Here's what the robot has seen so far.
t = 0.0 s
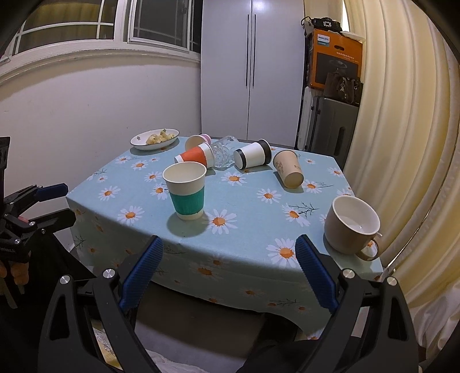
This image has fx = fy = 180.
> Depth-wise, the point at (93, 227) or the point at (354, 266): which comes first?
The point at (354, 266).
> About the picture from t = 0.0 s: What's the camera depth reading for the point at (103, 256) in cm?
41.3 cm.
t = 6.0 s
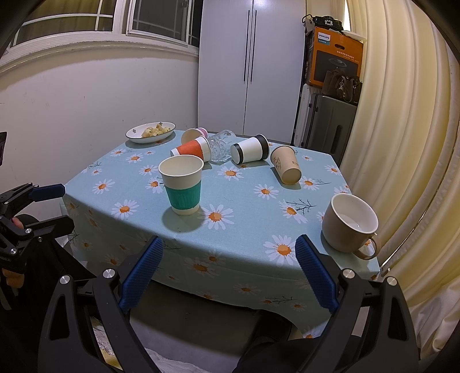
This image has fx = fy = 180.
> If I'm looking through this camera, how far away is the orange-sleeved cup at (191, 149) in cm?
41.8 cm.
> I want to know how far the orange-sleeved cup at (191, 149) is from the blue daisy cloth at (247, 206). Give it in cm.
19.9 cm.
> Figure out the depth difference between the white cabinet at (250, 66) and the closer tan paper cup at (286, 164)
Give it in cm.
94.4 cm.
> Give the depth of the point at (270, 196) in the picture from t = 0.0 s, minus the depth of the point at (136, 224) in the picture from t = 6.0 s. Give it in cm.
10.3 cm.
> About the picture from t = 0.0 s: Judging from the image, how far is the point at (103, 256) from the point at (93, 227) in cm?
12.3 cm.
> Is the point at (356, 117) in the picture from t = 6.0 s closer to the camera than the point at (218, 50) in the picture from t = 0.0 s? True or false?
True.
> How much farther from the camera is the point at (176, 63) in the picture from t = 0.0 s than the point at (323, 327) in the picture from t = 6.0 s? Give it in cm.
86.0 cm.
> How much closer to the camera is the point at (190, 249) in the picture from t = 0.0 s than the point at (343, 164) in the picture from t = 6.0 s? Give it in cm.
82.6 cm.
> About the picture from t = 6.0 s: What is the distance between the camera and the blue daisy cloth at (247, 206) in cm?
34.2 cm.
